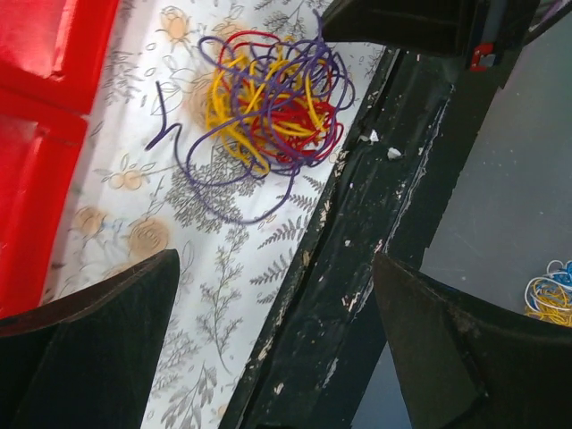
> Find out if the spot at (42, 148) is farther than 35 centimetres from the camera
Nope
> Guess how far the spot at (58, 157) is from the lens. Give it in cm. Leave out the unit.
18.3
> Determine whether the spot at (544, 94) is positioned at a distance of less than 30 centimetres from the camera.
Nope
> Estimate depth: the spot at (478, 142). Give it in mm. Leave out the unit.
356
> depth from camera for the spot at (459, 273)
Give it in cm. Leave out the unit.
38.8
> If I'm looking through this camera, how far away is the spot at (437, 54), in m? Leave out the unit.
0.190
